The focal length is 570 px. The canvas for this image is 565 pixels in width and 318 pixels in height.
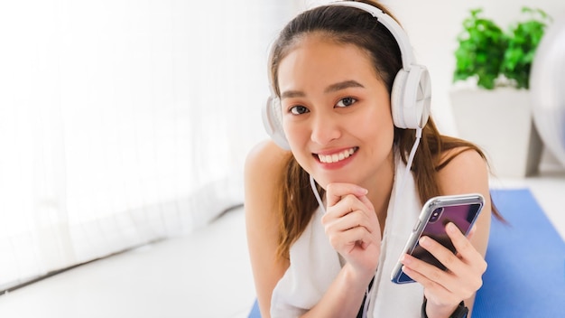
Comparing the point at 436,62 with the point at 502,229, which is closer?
the point at 502,229

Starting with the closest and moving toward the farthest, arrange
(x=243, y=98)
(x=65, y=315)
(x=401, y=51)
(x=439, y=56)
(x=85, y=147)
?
(x=401, y=51) < (x=65, y=315) < (x=85, y=147) < (x=243, y=98) < (x=439, y=56)

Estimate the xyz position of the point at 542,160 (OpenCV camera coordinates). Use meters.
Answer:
(1.34, 0.01, 2.92)

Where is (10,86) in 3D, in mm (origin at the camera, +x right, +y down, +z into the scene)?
(-701, -187, 1461)

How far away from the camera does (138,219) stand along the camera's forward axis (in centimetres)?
191

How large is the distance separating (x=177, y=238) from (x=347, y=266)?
1.18 metres

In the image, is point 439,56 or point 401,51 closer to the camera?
point 401,51

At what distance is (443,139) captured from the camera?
1.16 metres

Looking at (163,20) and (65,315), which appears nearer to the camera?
(65,315)

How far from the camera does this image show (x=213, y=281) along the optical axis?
1.61 metres

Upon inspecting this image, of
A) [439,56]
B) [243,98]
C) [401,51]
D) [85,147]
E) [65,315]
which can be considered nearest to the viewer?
[401,51]

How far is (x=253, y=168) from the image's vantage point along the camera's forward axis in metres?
1.17

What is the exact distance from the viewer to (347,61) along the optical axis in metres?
0.87

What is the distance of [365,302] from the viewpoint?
1076 millimetres

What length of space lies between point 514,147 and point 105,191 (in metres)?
1.94

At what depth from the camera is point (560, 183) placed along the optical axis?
101 inches

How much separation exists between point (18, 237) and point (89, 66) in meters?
0.52

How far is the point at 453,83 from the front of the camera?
2.79m

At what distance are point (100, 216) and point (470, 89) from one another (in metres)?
1.90

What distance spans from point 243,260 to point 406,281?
1.01 meters

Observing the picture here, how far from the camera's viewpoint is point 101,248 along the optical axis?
1811 mm

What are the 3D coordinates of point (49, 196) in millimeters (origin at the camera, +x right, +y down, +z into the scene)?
(-650, 104, 1580)

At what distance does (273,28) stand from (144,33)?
2.67ft
